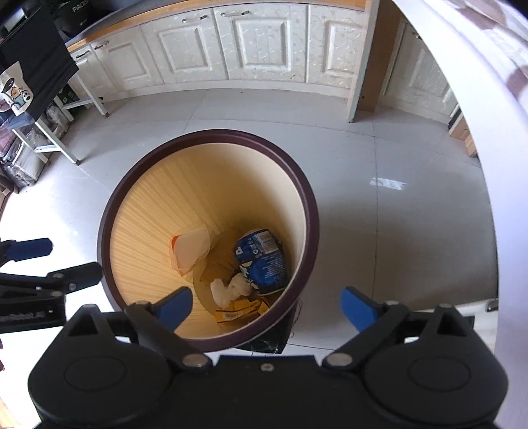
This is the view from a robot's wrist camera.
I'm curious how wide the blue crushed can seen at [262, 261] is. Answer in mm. 78 mm
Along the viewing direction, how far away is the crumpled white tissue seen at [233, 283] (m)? 0.411 m
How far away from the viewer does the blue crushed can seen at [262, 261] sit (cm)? 39.7 cm
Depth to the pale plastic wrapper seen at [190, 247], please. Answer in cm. 39.8 cm
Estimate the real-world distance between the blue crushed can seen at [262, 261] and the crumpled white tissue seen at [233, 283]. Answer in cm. 6.6 cm
